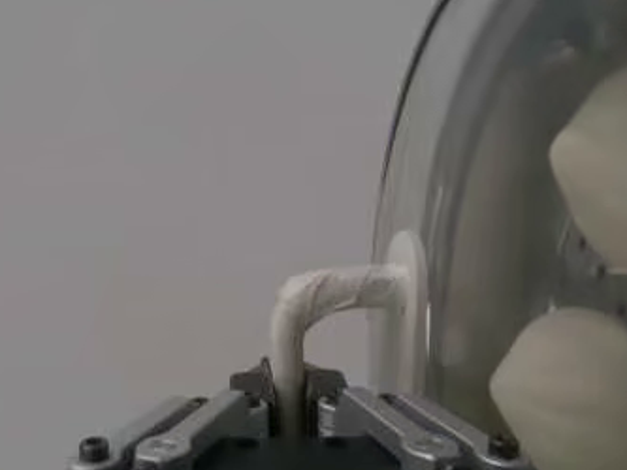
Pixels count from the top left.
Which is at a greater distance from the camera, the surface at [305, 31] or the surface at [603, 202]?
The surface at [305, 31].
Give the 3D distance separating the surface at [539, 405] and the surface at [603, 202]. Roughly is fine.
Approx. 4in.
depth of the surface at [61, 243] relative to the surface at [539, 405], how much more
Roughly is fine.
Approx. 10in.
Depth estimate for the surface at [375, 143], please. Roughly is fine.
Approx. 21in.
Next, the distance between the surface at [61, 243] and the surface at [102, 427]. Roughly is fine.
Approx. 6in.
